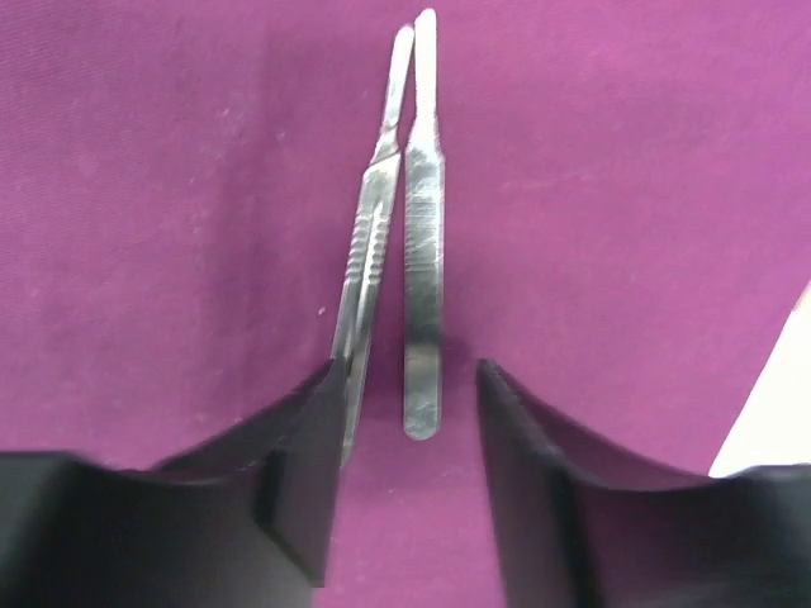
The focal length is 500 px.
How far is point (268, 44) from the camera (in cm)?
11.7
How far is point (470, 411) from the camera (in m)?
0.171
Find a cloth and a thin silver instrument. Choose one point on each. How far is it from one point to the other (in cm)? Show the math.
Cloth: at (186, 142), depth ≈ 12.3 cm
Thin silver instrument: at (423, 157), depth ≈ 13.3 cm
Gap in the image plane ≈ 5.9 cm
Depth gap = 13.3 - 12.3 = 1.0 cm
Straight-line distance = √(gap in the image plane² + depth gap²) = √(5.9² + 1.0²) = 6.0 cm
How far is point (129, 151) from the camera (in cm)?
12.1
